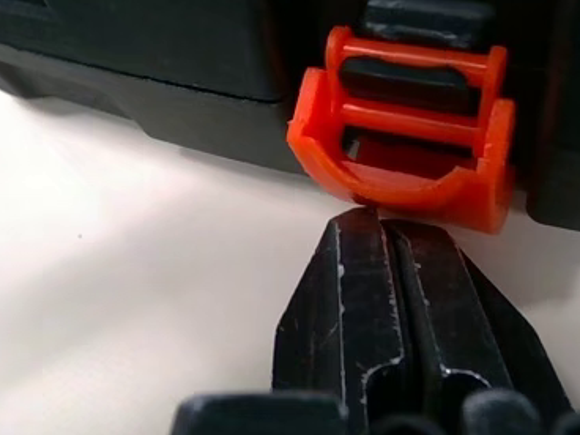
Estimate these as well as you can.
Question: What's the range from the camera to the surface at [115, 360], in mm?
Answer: The camera is 112 millimeters from the surface at [115, 360].

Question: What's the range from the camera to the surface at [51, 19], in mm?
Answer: The camera is 91 millimeters from the surface at [51, 19].

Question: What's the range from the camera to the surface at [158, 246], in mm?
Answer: The camera is 122 millimeters from the surface at [158, 246].

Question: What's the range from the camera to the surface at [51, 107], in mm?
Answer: The camera is 151 millimeters from the surface at [51, 107].

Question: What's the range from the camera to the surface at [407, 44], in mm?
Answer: The camera is 76 millimeters from the surface at [407, 44].

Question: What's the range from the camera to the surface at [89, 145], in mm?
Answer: The camera is 141 millimeters from the surface at [89, 145].

